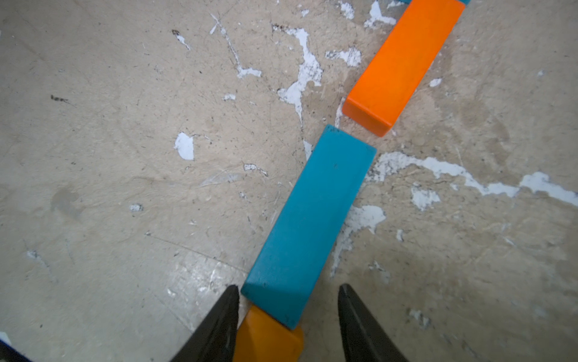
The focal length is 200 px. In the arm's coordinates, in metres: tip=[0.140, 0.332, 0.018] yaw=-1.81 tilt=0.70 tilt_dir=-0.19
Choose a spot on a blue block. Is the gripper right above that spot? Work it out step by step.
Blue block: at (284, 274)
Spot straight below the gripper: (288, 297)
Gap right in the picture ≈ -0.001 m
Gap up in the picture ≈ 0.010 m
Picture right, in the arm's axes = (cos(yaw), sin(yaw)) = (cos(-1.81), sin(-1.81)) = (-0.237, -0.972)
Picture up, in the arm's axes = (-sin(yaw), cos(yaw)) = (0.972, -0.237)
Move = gap right · picture right + gap up · picture up = -0.001 · (-0.237, -0.972) + 0.010 · (0.972, -0.237) = (0.010, -0.001) m
Target = tip + move = (0.140, 0.332) + (0.010, -0.001) = (0.150, 0.331) m
Distance to move = √(0.010² + (-0.001)²) = 0.010 m
Lined up (within 0.02 m)? 0.010 < 0.02, so yes
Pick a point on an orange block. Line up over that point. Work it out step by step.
Orange block: at (382, 92)
Spot straight below the gripper: (288, 297)
Gap right in the picture ≈ 0.051 m
Gap up in the picture ≈ 0.098 m
Picture right, in the arm's axes = (cos(yaw), sin(yaw)) = (cos(-1.81), sin(-1.81)) = (-0.237, -0.972)
Picture up, in the arm's axes = (-sin(yaw), cos(yaw)) = (0.972, -0.237)
Move = gap right · picture right + gap up · picture up = 0.051 · (-0.237, -0.972) + 0.098 · (0.972, -0.237) = (0.083, -0.073) m
Target = tip + move = (0.140, 0.332) + (0.083, -0.073) = (0.223, 0.259) m
Distance to move = √(0.083² + (-0.073)²) = 0.111 m
Lined up already (within 0.02 m)? 0.111 ≥ 0.02, so no
